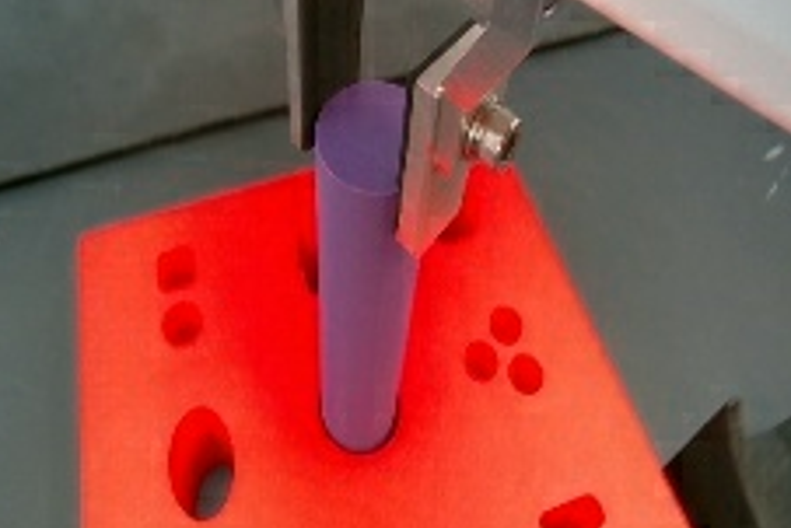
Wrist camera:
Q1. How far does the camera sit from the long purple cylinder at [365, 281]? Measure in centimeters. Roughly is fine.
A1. Relative to the camera, the long purple cylinder at [365, 281] sits at a depth of 16 cm.

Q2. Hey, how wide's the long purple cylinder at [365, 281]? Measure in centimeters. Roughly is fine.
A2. The long purple cylinder at [365, 281] is approximately 3 cm in width.

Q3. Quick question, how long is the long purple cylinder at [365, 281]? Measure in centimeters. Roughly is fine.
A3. The longest measurement of the long purple cylinder at [365, 281] is around 12 cm.

